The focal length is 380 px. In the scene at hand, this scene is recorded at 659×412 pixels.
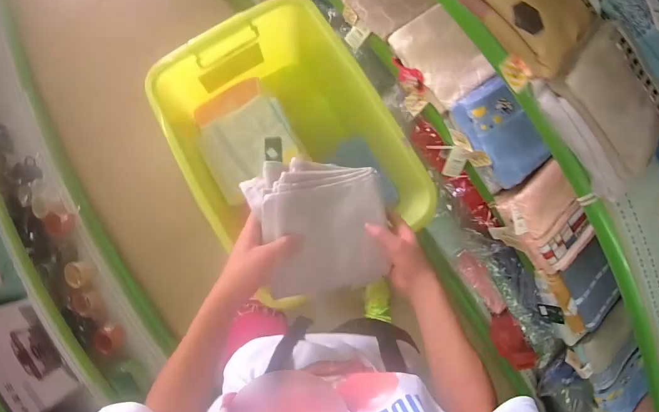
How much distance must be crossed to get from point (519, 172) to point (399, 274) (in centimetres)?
30.4

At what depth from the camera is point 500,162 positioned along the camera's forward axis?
25.49 inches

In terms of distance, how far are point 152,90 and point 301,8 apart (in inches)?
13.87

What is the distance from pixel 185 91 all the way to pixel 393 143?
461 mm

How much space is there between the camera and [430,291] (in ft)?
1.74

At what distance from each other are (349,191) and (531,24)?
352 mm

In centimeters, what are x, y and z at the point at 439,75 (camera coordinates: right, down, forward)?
(21.7, -24.4, 68.6)

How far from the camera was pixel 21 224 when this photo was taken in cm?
111.2

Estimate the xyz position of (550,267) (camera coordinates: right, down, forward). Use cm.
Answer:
(44.5, 14.0, 67.5)

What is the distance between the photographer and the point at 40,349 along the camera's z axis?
31.13 inches

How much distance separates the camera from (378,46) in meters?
0.75

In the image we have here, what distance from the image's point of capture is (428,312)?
527 mm

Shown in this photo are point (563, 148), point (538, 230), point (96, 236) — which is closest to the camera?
point (563, 148)

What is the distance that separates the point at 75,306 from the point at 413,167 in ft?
4.13

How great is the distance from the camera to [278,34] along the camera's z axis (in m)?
0.84

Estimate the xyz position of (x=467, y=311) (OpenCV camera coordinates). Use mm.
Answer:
(541, 427, 1398)

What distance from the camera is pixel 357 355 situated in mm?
572

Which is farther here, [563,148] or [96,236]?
[96,236]

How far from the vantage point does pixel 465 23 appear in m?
0.46

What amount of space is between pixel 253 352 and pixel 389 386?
0.999 feet

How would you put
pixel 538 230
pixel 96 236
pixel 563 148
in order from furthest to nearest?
pixel 96 236
pixel 538 230
pixel 563 148

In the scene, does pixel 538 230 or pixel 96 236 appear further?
pixel 96 236
